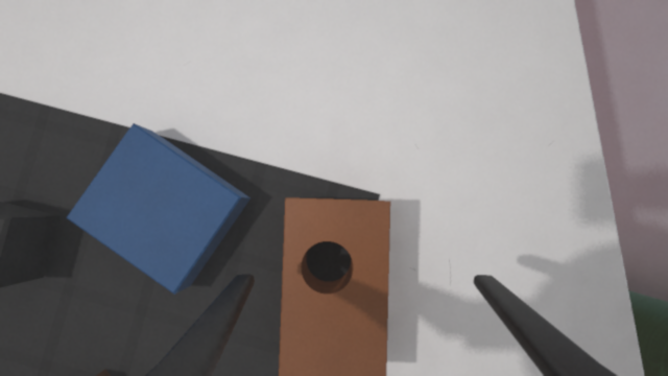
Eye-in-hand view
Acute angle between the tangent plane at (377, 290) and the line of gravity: 90°
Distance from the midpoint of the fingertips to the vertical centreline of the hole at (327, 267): 14 millimeters
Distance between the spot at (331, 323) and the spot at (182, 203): 87 millimeters
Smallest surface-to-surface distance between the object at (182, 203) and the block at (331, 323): 21 millimeters
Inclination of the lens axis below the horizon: 87°
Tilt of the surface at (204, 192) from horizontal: 0°
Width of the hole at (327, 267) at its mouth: 23 millimeters
